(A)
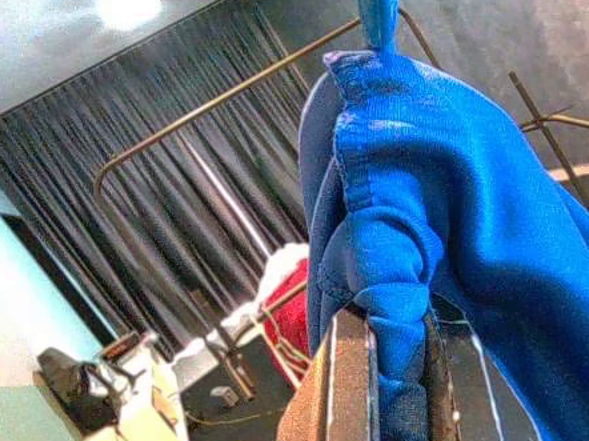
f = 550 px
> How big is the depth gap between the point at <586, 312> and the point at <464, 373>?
23 mm
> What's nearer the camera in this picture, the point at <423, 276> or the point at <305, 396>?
The point at <305, 396>
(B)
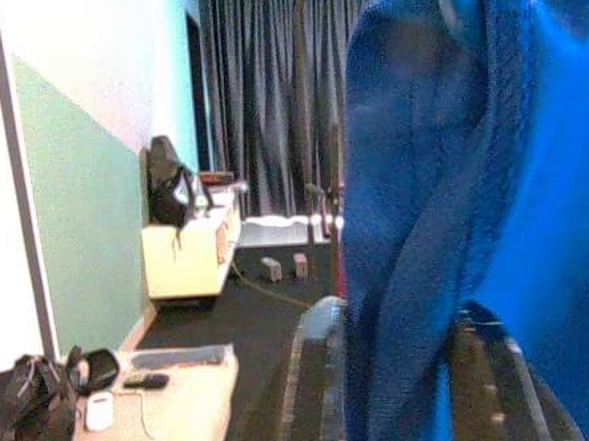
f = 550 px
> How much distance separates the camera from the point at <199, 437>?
1075 mm
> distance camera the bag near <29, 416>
1020 mm
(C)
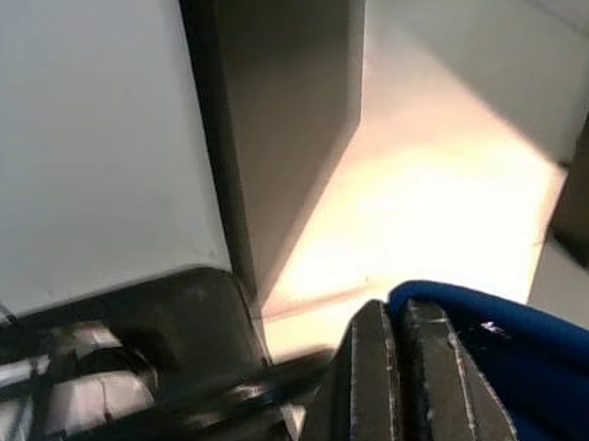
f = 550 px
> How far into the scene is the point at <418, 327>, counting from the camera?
87 mm
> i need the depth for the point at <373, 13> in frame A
116 mm
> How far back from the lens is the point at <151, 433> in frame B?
1067 mm
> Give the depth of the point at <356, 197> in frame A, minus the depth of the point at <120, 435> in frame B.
-963 mm
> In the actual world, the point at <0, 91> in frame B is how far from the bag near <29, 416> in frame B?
777 mm
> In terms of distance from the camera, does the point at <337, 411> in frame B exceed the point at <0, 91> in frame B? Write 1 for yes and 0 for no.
0
